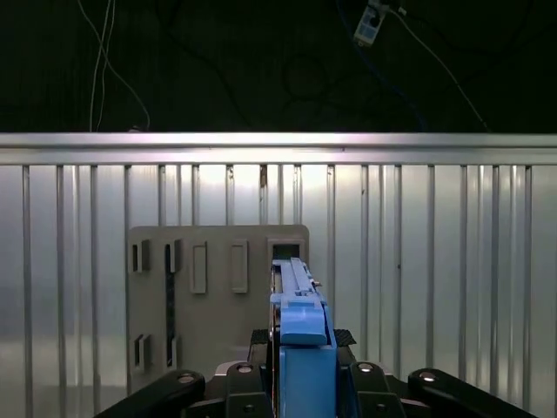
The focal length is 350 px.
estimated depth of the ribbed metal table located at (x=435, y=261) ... 16.1 inches
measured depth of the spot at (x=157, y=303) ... 15.7 inches
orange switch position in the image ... Can't see any orange switch
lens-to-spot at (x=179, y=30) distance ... 48.0 inches
